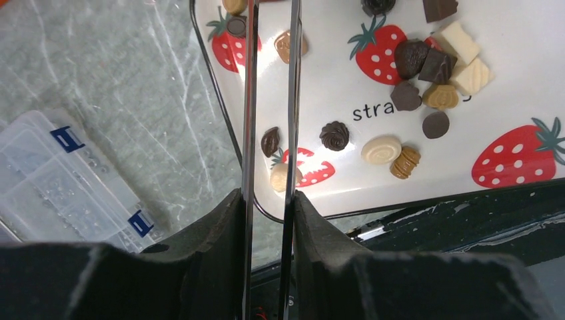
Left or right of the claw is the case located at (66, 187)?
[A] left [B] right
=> A
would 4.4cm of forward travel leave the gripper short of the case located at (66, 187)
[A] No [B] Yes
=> B
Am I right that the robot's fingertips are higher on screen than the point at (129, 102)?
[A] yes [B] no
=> B
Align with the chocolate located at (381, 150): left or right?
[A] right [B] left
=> A
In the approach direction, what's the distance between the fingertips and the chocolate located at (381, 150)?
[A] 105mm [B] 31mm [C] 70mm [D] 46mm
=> A
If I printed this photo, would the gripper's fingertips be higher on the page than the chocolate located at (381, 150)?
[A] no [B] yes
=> A
